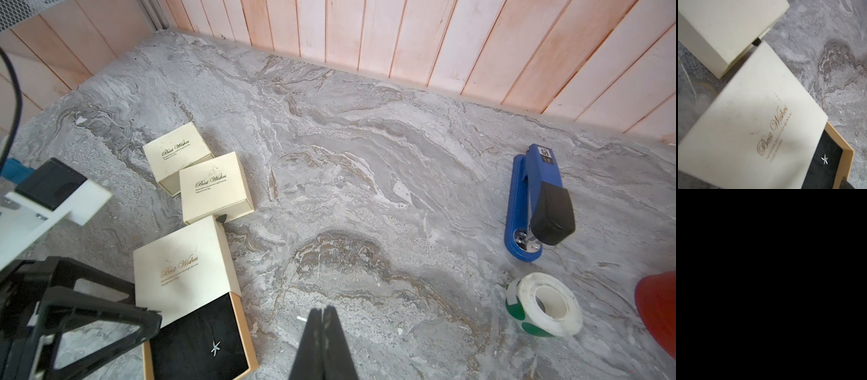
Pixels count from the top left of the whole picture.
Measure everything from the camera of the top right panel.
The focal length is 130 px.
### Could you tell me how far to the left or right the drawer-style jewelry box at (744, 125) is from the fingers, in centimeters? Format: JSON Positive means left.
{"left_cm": 2.6}

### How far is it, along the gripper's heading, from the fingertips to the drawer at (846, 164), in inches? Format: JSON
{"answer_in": 2.1}

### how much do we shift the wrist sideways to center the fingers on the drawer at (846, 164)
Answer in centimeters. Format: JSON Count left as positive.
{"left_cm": -7.7}

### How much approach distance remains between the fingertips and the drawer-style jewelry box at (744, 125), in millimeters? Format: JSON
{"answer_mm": 6}

